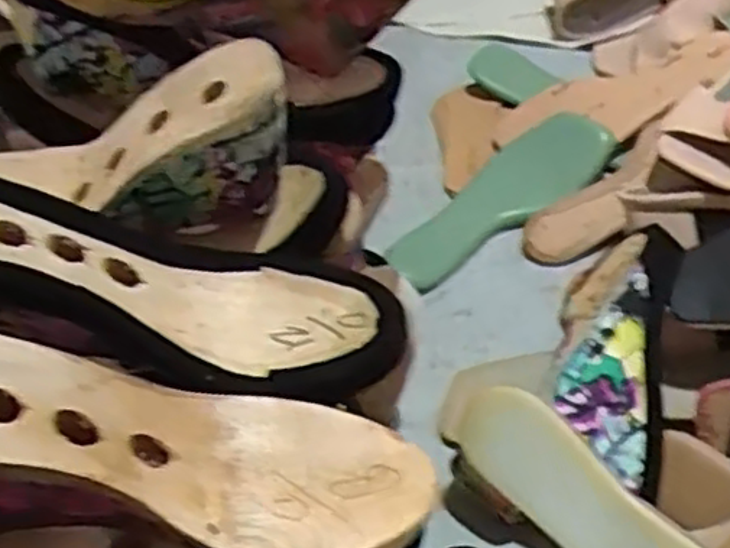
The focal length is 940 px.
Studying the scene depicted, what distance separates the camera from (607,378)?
578 millimetres

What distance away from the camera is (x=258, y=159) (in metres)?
0.489

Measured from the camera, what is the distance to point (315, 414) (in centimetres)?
41.9

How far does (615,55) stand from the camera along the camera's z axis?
3.077ft

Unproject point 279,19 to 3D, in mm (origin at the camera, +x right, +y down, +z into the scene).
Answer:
(-49, -148, 550)

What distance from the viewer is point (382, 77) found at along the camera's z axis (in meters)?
0.592

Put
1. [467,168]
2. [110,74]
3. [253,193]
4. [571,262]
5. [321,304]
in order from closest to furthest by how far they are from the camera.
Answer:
1. [321,304]
2. [253,193]
3. [110,74]
4. [571,262]
5. [467,168]

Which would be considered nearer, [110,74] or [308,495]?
[308,495]

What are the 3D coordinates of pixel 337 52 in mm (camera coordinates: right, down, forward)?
(-17, -134, 573)

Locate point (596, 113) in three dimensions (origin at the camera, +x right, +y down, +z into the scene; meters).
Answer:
(0.204, -0.141, 0.822)

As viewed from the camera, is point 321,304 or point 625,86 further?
point 625,86

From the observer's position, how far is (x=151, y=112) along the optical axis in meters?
0.494

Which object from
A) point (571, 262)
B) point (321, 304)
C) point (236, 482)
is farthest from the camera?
point (571, 262)

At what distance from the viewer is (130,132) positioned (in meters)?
0.508

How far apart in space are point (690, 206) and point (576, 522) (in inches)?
11.65

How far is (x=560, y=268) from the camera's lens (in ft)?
2.469

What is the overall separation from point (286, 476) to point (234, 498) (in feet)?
0.079

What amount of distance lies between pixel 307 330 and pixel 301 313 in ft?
0.035

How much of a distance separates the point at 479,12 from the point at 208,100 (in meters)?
0.639

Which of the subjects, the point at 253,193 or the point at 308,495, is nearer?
the point at 308,495

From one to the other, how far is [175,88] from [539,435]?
26.1 centimetres

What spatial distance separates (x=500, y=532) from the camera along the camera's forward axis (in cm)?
60.5

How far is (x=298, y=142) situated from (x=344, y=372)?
0.707 ft
